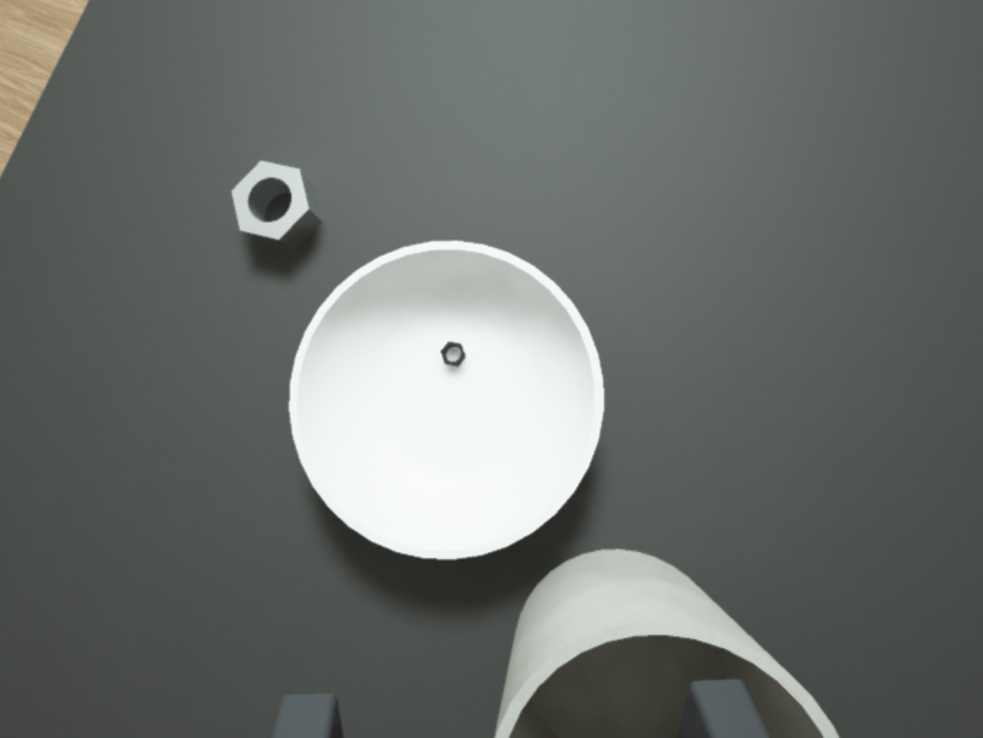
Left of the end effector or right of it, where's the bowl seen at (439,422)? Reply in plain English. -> Hmm, left.
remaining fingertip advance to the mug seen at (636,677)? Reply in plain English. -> It's 8.7 cm.
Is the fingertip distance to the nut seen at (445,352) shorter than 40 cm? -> Yes
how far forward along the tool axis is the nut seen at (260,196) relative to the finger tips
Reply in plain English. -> I'd say 21.8 cm.
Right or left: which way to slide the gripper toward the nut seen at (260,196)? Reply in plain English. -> Left, no doubt.
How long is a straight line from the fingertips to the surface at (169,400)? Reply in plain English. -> The fingertips are 23.0 cm from the surface at (169,400).
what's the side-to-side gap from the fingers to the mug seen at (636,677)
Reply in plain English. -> About 6.1 cm right, I think.
